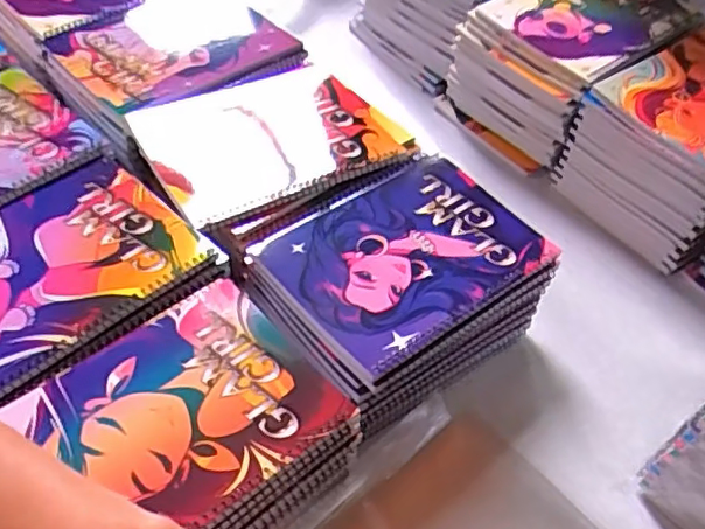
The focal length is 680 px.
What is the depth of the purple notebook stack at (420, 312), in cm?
56.4
